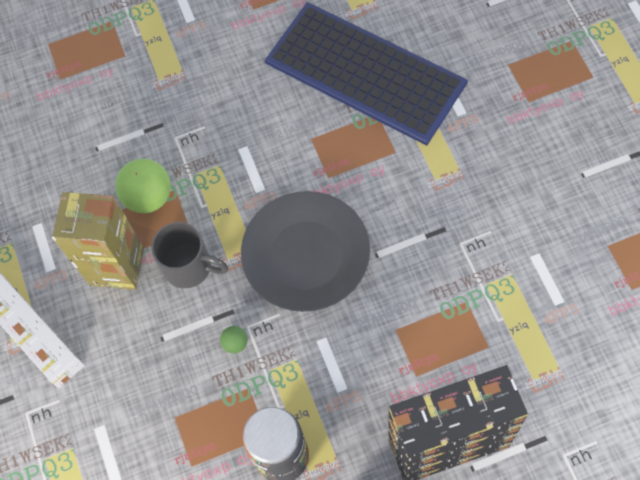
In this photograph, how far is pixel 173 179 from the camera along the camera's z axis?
158.9cm

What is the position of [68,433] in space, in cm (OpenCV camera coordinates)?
(-35.6, 27.4, 144.5)

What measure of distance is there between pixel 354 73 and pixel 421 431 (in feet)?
2.12

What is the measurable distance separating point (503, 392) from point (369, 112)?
554 mm

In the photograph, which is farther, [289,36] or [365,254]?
[289,36]

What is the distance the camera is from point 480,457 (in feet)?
4.58

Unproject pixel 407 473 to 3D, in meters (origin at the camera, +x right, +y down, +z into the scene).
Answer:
(0.112, 0.300, 1.311)

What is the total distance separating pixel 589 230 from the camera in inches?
59.66

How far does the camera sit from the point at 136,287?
152.1 cm

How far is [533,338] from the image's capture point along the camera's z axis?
4.782 ft

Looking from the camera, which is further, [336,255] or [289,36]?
[289,36]

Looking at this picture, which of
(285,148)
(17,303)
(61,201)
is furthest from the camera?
(285,148)

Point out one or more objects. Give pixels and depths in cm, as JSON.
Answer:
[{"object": "plate", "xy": [305, 251], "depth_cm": 152.5}, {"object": "mug", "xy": [180, 252], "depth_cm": 153.6}]

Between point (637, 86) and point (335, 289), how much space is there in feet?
1.90

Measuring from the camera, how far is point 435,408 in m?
1.22

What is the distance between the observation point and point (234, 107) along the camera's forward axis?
5.352 ft

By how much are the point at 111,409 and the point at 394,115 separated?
615 millimetres

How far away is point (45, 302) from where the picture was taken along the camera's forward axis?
59.96 inches
